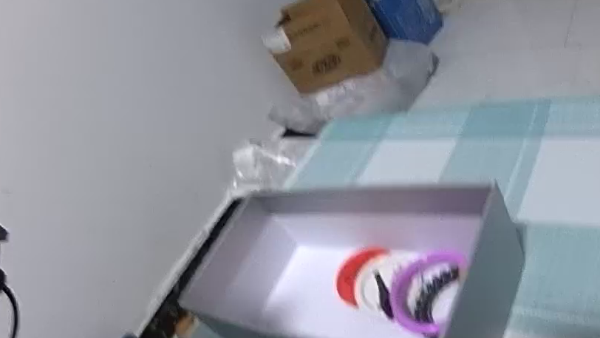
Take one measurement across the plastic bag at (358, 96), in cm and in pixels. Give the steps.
True span: about 44.7 cm
Edge pixels: (296, 131), (434, 55)
Apparent span = sqrt((434 - 296)^2 + (131 - 55)^2) = 158 px
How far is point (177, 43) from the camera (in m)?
1.06
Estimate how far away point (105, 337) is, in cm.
101.9
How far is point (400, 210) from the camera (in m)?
0.26
